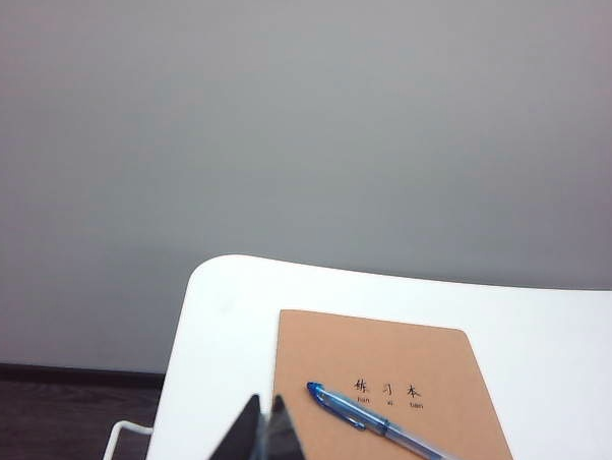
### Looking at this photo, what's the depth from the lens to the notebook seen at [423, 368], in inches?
15.6 inches

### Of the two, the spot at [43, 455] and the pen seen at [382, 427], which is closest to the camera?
the pen seen at [382, 427]

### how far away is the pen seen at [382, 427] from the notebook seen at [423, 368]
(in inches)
3.2 inches

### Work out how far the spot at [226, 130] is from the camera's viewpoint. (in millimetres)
753 millimetres

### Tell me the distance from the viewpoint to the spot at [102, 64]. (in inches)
27.0 inches

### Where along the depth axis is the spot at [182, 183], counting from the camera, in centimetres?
81.0 centimetres

